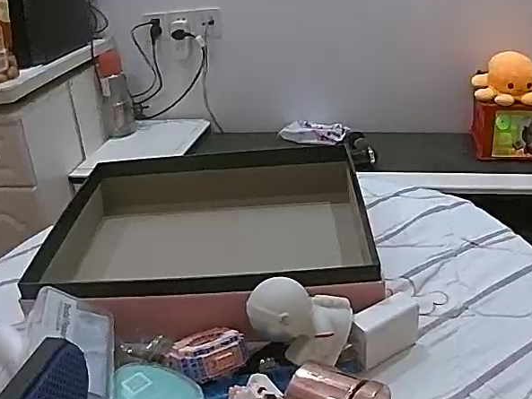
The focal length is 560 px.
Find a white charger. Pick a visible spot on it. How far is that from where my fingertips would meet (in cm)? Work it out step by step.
Where the fingertips would meet: at (319, 342), depth ≈ 12.9 cm
White charger: at (386, 331), depth ≈ 37.1 cm
Forward = object depth - fingertip depth = 37.1 - 12.9 = 24.2 cm
Right of the fingertips ≈ 4.8 cm
Down from the fingertips ≈ 6.1 cm
Total distance = sqrt(forward^2 + right^2 + down^2) = sqrt(24.2^2 + 4.8^2 + 6.1^2) = 25.4 cm
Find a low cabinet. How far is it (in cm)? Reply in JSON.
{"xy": [505, 168], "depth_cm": 137.2}
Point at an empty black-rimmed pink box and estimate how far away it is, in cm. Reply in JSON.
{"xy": [227, 221], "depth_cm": 56.7}
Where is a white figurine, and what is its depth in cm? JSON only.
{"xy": [294, 316], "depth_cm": 34.8}
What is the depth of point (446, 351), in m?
0.380
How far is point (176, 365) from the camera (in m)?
0.357
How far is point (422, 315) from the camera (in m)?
0.420
